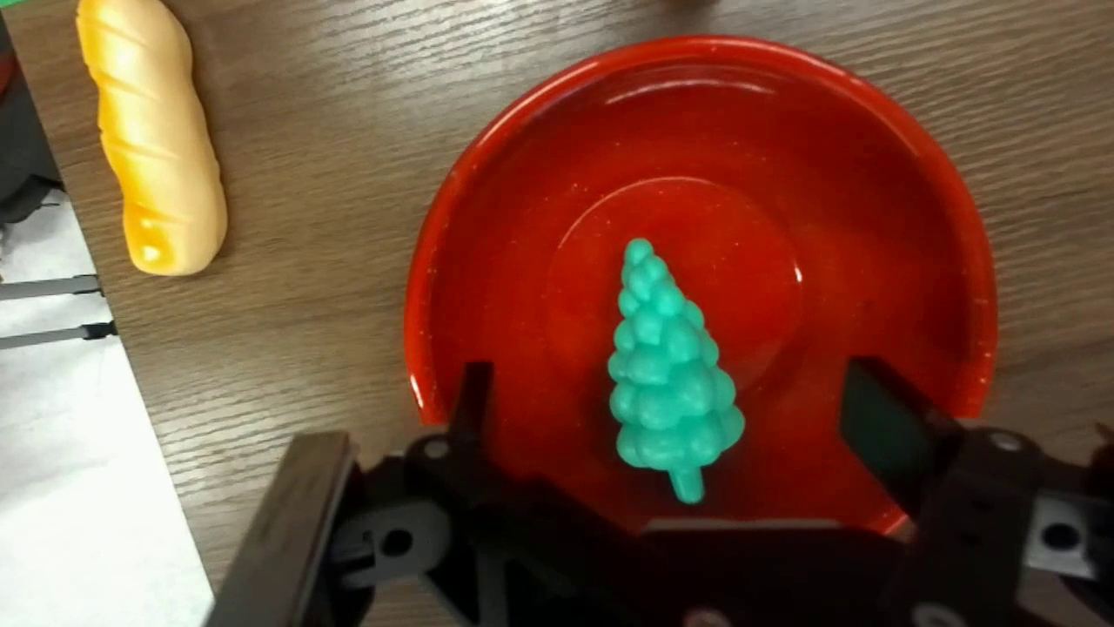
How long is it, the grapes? About 93mm.
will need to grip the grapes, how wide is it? About 37mm.
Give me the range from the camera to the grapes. About 212mm.
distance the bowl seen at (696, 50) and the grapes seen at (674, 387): About 103mm.
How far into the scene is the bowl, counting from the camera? About 167mm.
